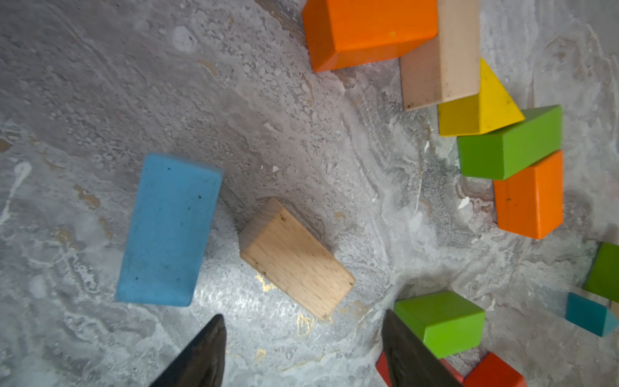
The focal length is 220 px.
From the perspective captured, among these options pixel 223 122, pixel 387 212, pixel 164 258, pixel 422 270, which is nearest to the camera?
pixel 164 258

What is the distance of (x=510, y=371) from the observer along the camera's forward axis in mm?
207

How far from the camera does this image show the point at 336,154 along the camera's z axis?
0.434 ft

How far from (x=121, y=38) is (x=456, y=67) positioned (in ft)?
0.52

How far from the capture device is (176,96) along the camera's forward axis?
0.10 m

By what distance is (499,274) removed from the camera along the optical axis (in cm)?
20.9

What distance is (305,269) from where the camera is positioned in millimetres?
107

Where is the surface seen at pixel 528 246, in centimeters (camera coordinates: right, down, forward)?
(22.4, 4.5, 21.5)

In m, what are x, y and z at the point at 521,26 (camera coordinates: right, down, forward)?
(0.163, -0.120, 0.161)

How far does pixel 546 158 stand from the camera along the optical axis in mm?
154

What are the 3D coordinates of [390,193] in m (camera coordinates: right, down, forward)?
(0.060, -0.003, 0.150)

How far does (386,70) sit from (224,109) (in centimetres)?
9.9

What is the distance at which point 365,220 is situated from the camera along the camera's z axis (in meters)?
0.15

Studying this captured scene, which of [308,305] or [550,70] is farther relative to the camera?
[550,70]

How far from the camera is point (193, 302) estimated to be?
0.12 meters

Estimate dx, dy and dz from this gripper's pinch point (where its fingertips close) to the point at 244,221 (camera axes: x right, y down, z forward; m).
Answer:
(-0.033, -0.038, 0.027)

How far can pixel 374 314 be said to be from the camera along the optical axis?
0.17 metres

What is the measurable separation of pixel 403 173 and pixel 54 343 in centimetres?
21.1

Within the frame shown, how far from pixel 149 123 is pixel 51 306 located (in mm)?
92

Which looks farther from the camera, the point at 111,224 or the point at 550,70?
the point at 550,70

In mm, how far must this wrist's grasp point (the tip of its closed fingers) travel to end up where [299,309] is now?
52

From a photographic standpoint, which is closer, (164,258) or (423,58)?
(164,258)

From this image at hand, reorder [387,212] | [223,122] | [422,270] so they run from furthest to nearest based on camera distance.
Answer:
[422,270] → [387,212] → [223,122]

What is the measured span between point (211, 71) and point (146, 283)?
93 millimetres

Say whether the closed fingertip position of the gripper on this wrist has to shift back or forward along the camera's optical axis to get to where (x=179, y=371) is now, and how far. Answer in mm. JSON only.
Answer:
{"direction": "back", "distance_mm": 31}

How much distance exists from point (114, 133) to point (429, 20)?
155 millimetres

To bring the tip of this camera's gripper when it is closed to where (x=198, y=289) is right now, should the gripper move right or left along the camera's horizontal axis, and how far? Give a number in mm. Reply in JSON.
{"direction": "left", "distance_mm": 59}
